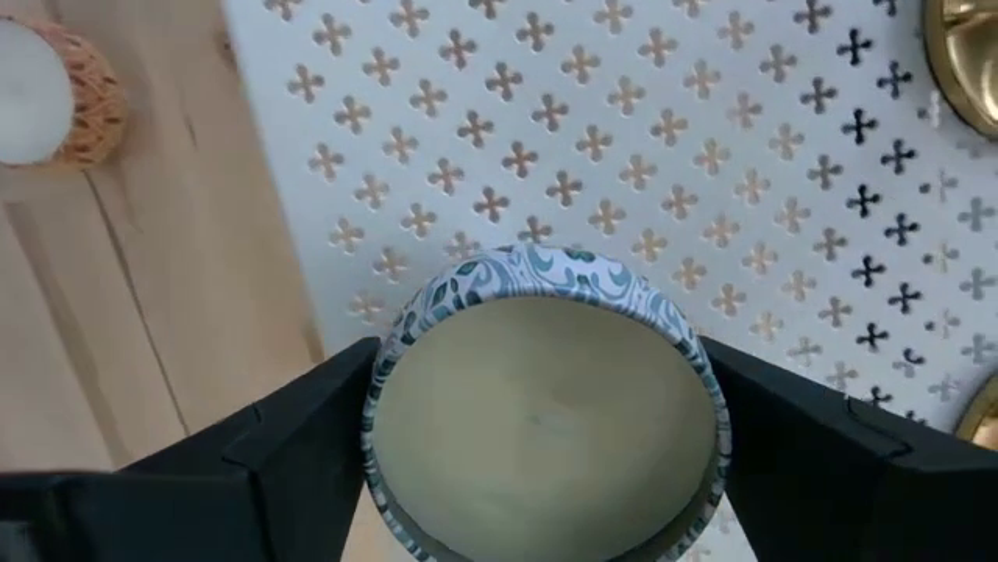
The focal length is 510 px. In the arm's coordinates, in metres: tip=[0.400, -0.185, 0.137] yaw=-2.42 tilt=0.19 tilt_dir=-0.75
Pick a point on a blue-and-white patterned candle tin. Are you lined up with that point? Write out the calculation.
Blue-and-white patterned candle tin: at (545, 389)
Where the gripper would land: (545, 364)
Offset right in the picture ≈ -0.003 m
Offset up in the picture ≈ 0.006 m (measured parallel to the ground, though from here the point appears below the landing spot)
Picture right, in the arm's axes = (cos(yaw), sin(yaw)) = (cos(-2.42), sin(-2.42)) = (-0.751, -0.661)
Picture up, in the arm's axes = (-sin(yaw), cos(yaw)) = (0.661, -0.751)
Move = offset right · picture right + offset up · picture up = -0.003 · (-0.751, -0.661) + 0.006 · (0.661, -0.751) = (0.006, -0.003) m
Target = tip + move = (0.400, -0.185) + (0.006, -0.003) = (0.406, -0.188) m
Length of the move = √(0.006² + (-0.003)²) = 0.007 m
Lined up (within 0.02 m)? 0.007 < 0.02, so yes
